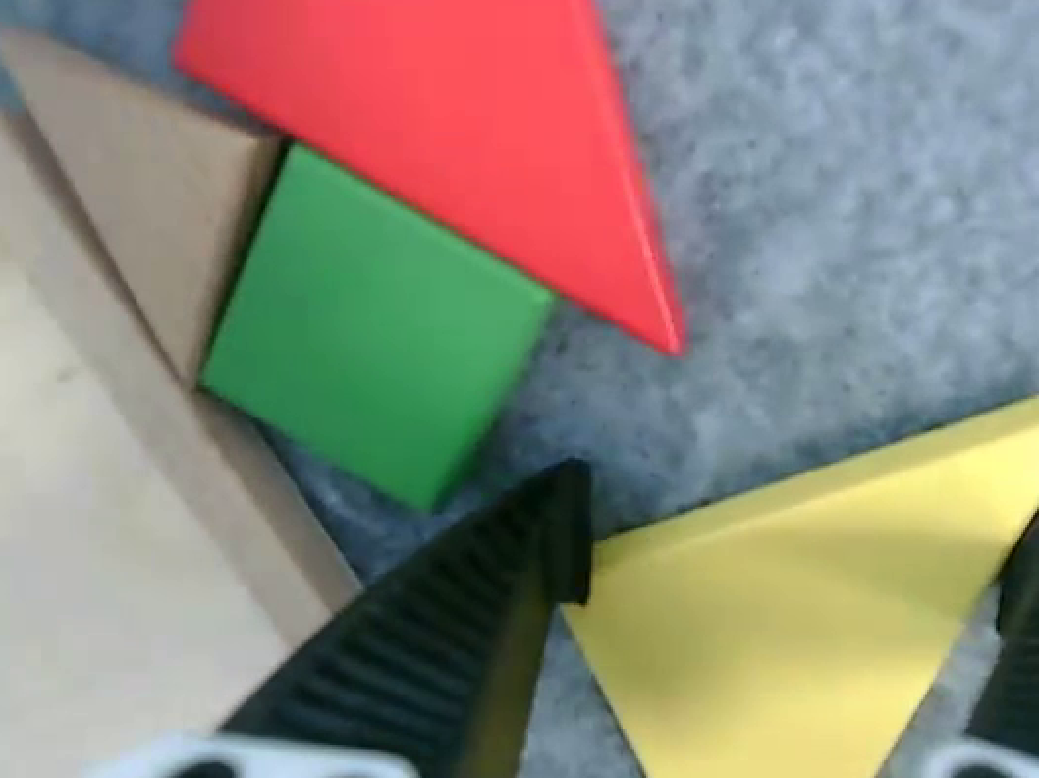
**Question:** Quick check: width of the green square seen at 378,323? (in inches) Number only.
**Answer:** 1.4

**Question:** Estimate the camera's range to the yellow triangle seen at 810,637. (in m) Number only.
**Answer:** 0.112

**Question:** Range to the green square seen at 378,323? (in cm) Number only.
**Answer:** 10.6

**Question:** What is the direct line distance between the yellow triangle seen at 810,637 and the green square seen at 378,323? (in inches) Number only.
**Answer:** 2.6

